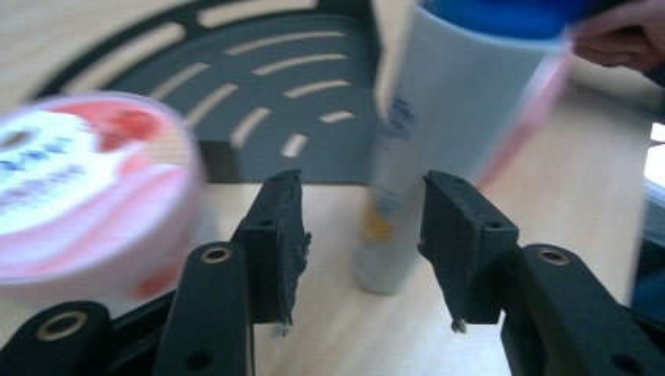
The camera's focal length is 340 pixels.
Euclidean distance point (x=309, y=110) to the white bottle at (x=438, y=148): 18 cm
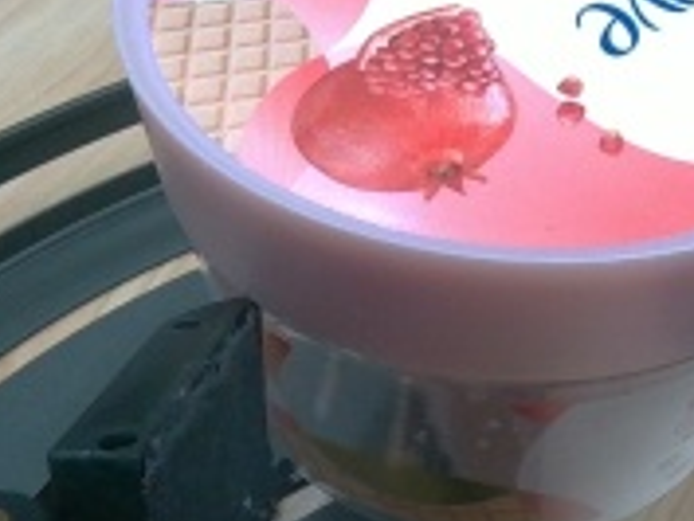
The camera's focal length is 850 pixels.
Euclidean distance the pink jar at (x=515, y=115) to point (x=605, y=327): 2 cm
